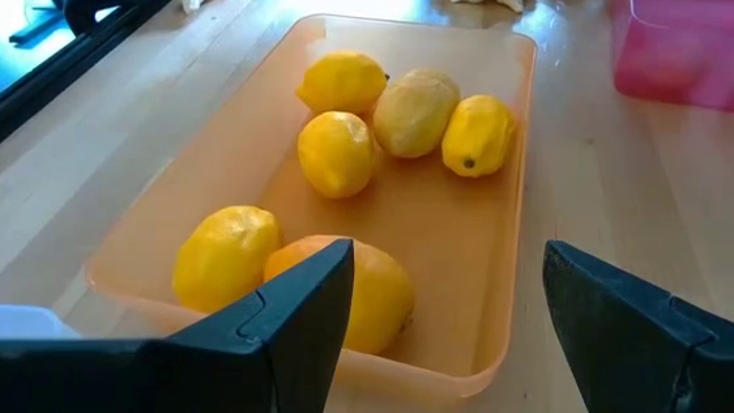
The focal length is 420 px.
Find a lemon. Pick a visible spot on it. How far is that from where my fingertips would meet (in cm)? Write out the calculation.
Where the fingertips would meet: pixel (451, 259), depth: about 11.0 cm
Lemon: pixel (230, 245), depth: about 20.5 cm
Forward = object depth - fingertip depth = 20.5 - 11.0 = 9.5 cm
Right of the fingertips: about -9.9 cm
Down from the fingertips: about 1.0 cm
Straight-line distance = sqrt(forward^2 + right^2 + down^2) = sqrt(9.5^2 + (-9.9)^2 + 1.0^2) = 13.8 cm
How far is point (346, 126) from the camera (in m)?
0.273
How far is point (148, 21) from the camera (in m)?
0.483
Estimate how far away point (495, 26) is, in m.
0.452
